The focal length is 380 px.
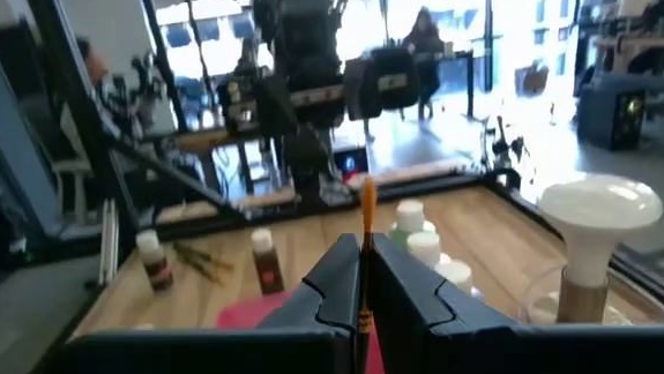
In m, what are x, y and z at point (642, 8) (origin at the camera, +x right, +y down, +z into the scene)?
(2.608, -1.496, 3.109)

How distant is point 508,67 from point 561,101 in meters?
0.682

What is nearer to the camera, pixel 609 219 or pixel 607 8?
pixel 609 219

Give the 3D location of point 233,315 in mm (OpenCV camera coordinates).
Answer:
(-110, 144, 421)

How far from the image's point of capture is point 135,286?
61.3 centimetres

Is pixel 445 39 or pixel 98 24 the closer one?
pixel 98 24

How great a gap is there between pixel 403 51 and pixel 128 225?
625 millimetres

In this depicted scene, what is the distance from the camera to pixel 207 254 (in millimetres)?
671

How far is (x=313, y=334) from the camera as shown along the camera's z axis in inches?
1.41

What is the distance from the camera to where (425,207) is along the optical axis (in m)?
0.737

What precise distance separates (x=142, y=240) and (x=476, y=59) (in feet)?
14.450

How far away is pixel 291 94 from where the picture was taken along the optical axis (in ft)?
1.149

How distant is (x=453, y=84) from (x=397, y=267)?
4639mm

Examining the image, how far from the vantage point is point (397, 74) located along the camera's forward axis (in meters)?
0.354

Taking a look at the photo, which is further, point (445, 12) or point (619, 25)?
point (445, 12)

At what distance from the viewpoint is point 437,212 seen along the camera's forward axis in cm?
70.2

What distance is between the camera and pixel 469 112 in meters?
4.392
